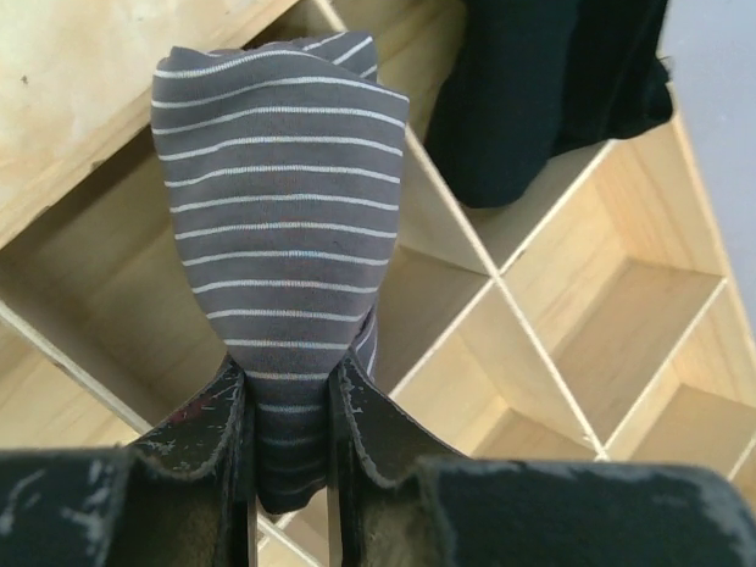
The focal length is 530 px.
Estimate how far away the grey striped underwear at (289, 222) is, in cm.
11.8
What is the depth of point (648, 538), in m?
0.030
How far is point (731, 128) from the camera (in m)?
0.235
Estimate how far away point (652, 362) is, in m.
0.242
